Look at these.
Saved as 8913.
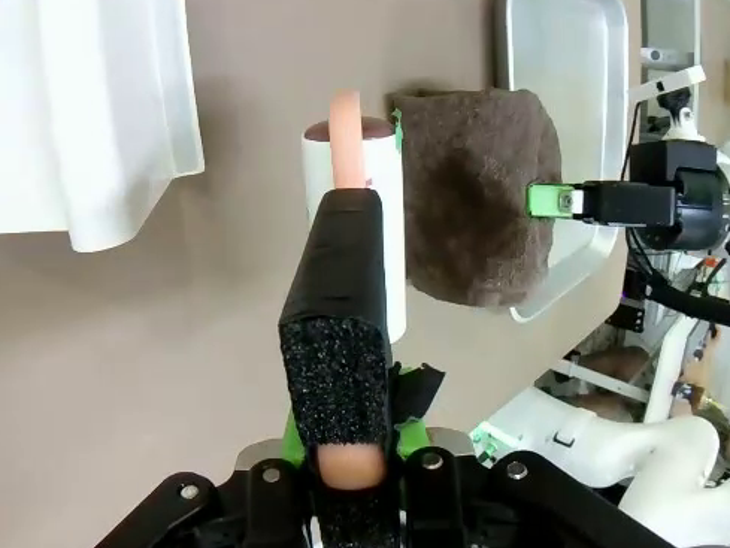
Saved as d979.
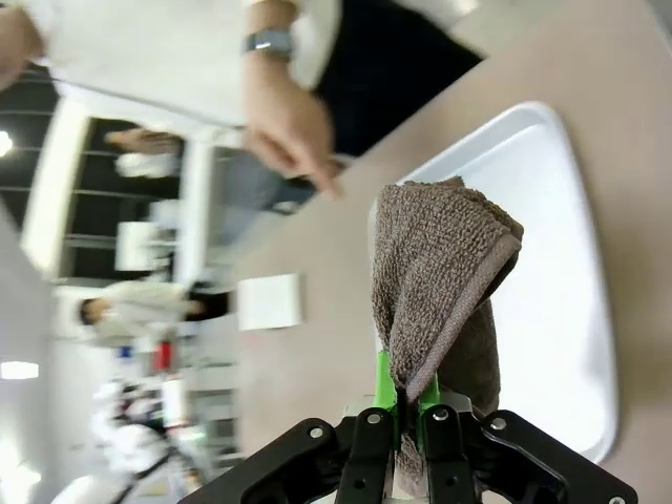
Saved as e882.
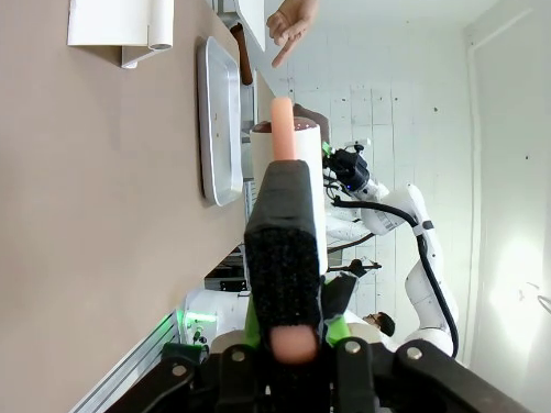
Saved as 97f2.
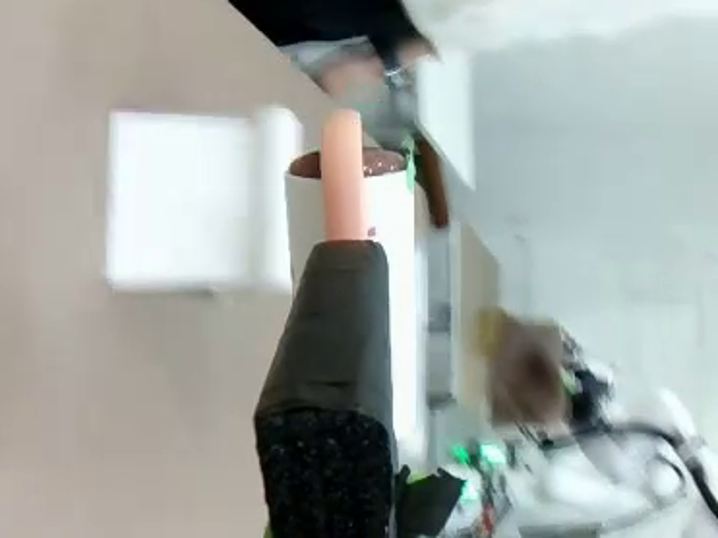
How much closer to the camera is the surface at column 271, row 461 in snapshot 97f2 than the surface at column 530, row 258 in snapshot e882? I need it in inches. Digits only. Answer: 100.0
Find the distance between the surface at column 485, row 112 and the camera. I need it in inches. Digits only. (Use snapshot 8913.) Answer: 13.5
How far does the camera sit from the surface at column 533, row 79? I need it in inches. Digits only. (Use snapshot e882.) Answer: 97.5
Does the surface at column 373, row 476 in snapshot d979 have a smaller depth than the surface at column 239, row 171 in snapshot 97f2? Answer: yes
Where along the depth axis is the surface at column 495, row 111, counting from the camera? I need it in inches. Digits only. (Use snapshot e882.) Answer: 130.7
